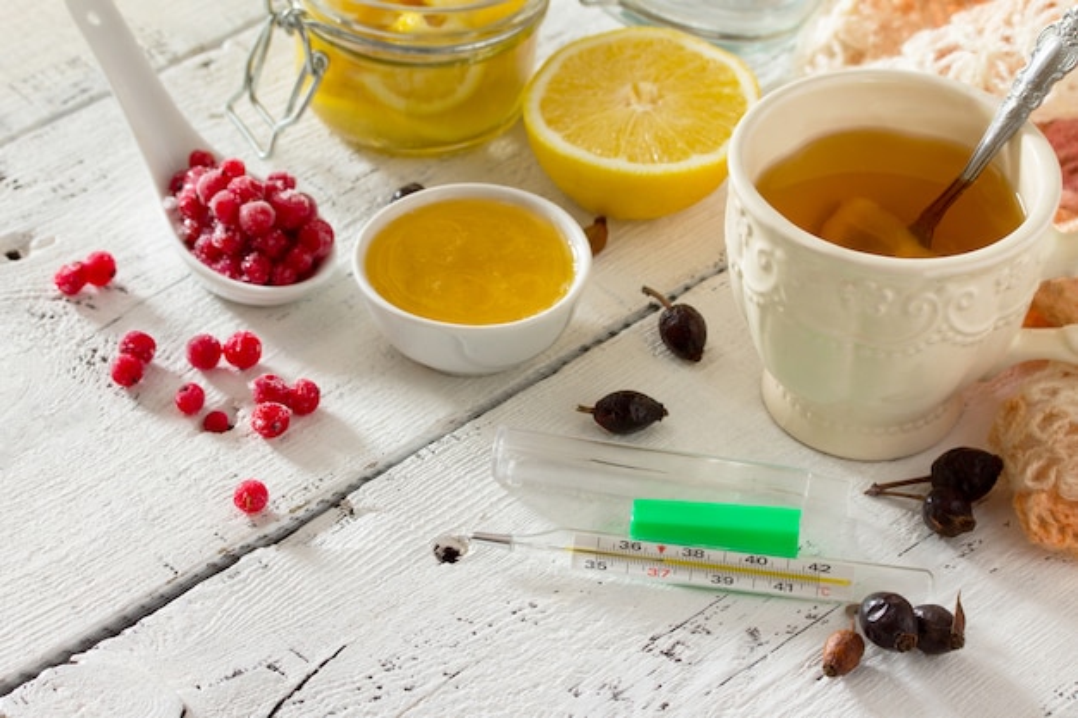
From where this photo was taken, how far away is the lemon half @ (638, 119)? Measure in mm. ~650 millimetres
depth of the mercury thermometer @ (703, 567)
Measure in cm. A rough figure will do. ~56 centimetres
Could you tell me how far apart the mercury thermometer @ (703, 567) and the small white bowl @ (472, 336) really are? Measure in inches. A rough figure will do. ~4 inches
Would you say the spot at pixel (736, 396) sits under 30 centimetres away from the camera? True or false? false
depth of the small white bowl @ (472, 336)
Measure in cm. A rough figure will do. ~58 centimetres
